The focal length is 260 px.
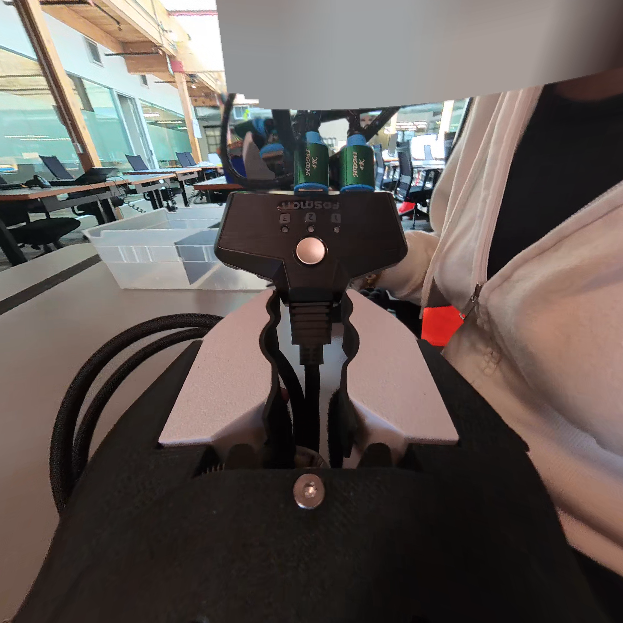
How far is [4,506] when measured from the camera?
0.543ft

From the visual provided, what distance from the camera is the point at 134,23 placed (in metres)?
4.43

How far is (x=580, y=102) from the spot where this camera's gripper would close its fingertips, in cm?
21.6

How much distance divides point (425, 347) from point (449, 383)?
15 millimetres

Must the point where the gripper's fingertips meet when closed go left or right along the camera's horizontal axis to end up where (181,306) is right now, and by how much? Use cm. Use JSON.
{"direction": "left", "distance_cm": 19.3}

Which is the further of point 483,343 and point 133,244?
point 133,244

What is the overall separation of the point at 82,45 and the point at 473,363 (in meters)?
7.70

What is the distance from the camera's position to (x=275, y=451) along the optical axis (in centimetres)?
15.6

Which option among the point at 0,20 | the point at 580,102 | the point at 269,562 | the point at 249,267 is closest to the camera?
the point at 269,562

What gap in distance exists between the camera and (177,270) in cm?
41.9

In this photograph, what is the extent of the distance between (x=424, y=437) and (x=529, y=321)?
158mm

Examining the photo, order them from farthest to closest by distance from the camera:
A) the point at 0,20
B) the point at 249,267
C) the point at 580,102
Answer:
the point at 0,20, the point at 580,102, the point at 249,267

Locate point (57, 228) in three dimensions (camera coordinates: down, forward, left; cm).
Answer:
(-72.7, 230.1, 223.8)

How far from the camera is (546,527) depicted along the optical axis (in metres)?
0.05

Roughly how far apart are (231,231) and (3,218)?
3.03 metres

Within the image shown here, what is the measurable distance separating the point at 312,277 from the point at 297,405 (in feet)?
0.23

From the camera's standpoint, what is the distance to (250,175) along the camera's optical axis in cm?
19.4

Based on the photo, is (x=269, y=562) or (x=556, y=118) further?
(x=556, y=118)

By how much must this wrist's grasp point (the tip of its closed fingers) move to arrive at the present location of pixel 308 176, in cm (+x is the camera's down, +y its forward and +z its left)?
(-6.4, -0.2, 0.1)

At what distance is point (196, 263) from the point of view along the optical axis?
16.00 inches

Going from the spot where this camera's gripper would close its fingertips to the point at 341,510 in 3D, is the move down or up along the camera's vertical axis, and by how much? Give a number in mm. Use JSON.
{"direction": "down", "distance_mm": 45}

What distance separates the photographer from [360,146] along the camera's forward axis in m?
0.14

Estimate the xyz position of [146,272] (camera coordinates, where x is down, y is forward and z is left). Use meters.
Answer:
(-0.064, 0.427, 0.269)

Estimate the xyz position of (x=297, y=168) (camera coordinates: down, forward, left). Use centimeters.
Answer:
(-7.8, 14.3, 0.8)

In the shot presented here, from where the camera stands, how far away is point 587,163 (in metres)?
0.17

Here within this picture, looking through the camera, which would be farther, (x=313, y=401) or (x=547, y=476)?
(x=547, y=476)

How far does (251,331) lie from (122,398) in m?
0.22
